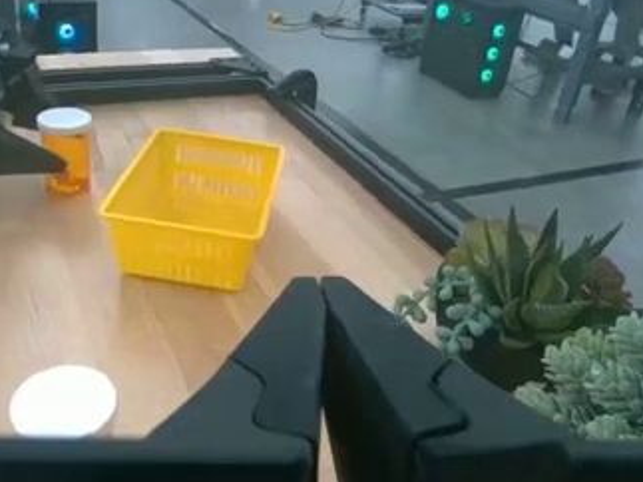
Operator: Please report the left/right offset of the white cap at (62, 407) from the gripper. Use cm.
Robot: 9 cm left.
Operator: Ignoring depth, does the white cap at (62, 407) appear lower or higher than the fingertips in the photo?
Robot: Lower.
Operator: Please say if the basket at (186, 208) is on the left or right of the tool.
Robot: Left.
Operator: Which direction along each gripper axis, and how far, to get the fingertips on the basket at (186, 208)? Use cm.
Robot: 7 cm left, 14 cm down, 42 cm forward.
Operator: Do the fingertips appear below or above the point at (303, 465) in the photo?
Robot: Above.
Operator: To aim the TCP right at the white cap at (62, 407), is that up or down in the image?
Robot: Down.
